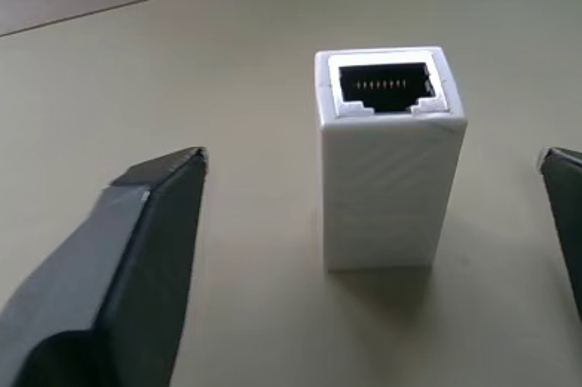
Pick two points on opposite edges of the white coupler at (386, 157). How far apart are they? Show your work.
Physical size ≈ 2.0 cm
Endpoints: (321, 161), (459, 154)
Apparent size = √((459 - 321)² + (161 - 154)²) = 138 px
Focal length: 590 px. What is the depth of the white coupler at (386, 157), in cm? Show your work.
Distance from the camera = focal length × physical size / apparent size = 590 × 2.0 / 138 = 8.6 cm
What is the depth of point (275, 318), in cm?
9.8
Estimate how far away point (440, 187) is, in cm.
9.0
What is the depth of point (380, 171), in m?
0.088
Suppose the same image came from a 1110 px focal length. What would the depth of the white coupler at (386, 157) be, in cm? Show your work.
Distance from the camera = focal length × physical size / apparent size = 1110 × 2.0 / 138 = 16.1 cm
